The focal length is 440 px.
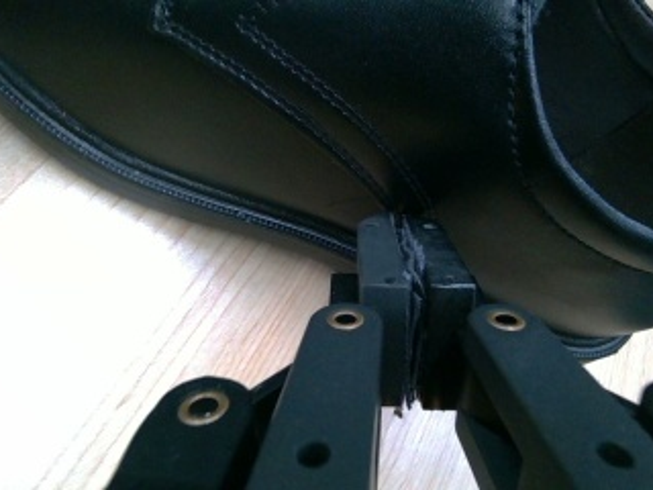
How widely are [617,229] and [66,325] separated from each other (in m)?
0.13

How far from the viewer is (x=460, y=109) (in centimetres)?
8.3

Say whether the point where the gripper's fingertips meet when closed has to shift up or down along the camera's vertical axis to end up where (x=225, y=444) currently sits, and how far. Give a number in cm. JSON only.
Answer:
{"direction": "down", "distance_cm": 2.2}

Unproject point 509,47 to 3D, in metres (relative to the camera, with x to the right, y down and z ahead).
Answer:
(0.032, -0.034, 0.075)

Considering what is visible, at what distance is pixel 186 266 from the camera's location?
0.14 meters

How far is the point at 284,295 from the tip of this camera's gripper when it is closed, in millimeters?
46

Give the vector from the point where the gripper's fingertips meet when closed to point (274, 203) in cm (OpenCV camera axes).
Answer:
(-3.1, -1.4, 1.5)

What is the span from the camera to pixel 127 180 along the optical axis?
125mm

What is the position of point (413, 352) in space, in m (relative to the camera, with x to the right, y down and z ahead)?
(0.017, 0.021, 0.086)

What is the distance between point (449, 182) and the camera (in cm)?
9.5

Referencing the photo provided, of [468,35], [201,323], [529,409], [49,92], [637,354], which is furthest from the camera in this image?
[637,354]

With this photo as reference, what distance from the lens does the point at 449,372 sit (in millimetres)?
86

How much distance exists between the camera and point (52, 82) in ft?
0.34

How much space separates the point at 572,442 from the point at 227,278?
0.351 ft

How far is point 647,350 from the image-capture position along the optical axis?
7.45 inches

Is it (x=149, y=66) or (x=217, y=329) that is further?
(x=217, y=329)

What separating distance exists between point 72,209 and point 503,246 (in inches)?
4.64

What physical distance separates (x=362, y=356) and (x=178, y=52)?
0.07 m

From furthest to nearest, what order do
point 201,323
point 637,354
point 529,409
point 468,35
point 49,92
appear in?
point 637,354
point 201,323
point 49,92
point 468,35
point 529,409

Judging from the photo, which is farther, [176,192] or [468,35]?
[176,192]

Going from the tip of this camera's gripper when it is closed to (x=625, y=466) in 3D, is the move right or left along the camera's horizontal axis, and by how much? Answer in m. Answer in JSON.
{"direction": "right", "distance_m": 0.017}

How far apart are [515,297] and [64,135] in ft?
0.42

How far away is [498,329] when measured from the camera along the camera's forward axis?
70 mm

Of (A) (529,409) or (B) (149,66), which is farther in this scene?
(B) (149,66)

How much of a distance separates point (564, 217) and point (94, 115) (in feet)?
0.35

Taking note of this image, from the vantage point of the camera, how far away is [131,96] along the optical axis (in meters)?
0.11

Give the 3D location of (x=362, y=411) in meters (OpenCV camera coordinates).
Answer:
(0.005, 0.021, 0.056)
